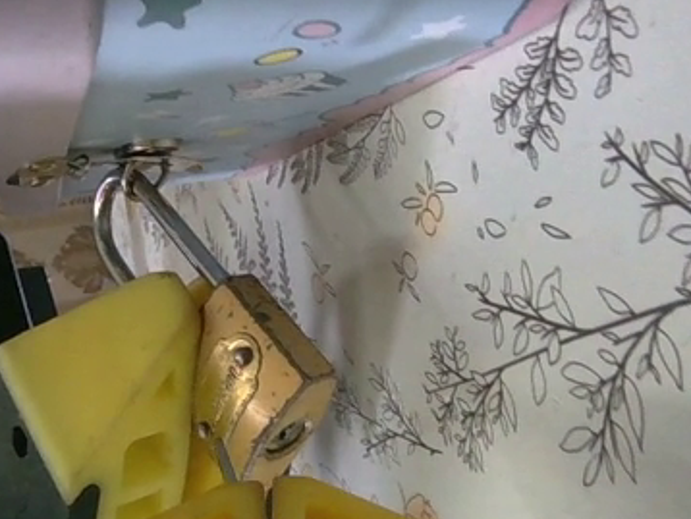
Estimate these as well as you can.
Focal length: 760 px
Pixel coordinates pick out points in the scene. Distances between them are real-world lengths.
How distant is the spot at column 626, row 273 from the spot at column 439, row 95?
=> Around 0.05 metres.
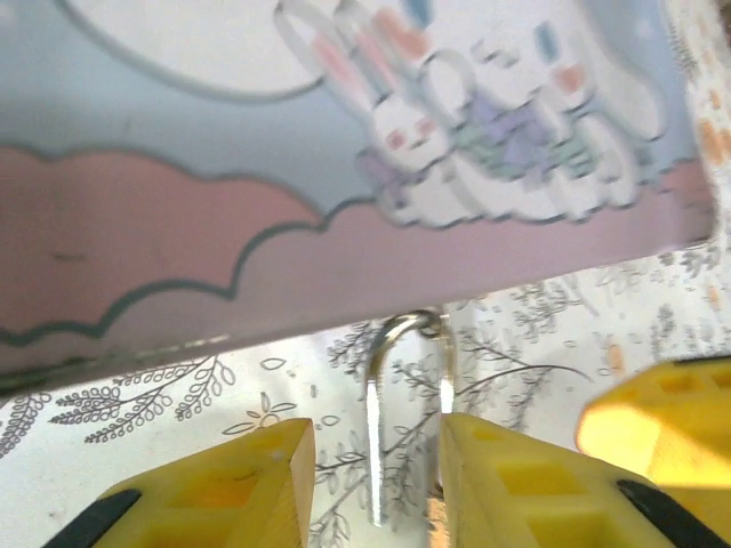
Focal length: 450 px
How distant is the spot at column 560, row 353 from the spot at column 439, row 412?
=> Around 0.07 metres.
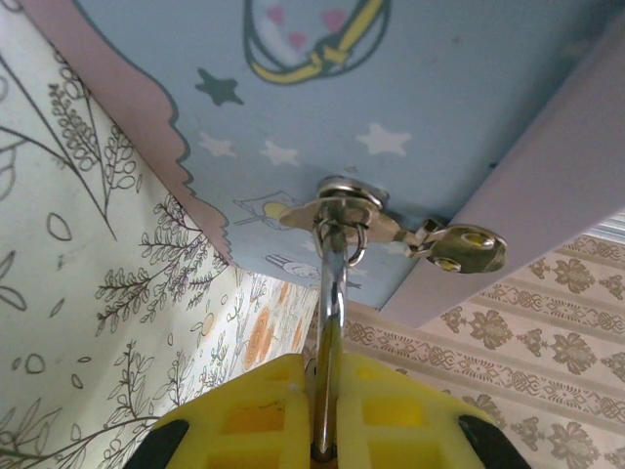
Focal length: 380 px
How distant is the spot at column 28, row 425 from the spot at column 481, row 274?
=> Around 0.09 metres.
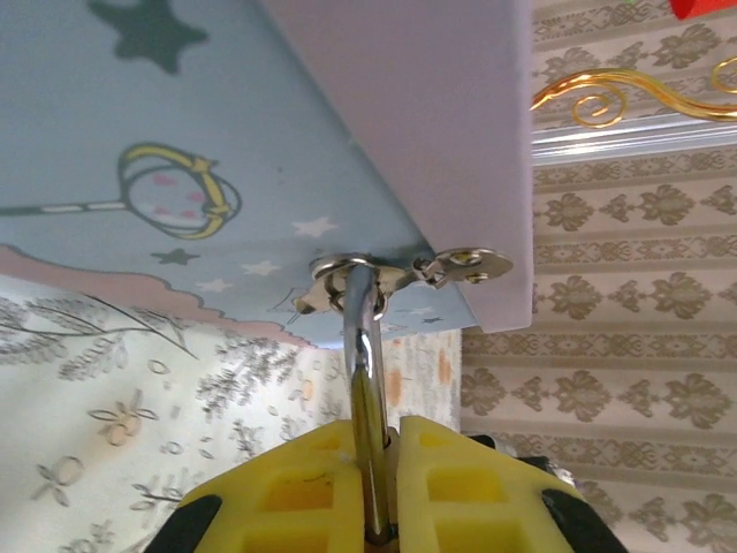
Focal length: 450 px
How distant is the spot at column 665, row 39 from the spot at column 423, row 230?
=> Around 0.67 metres.
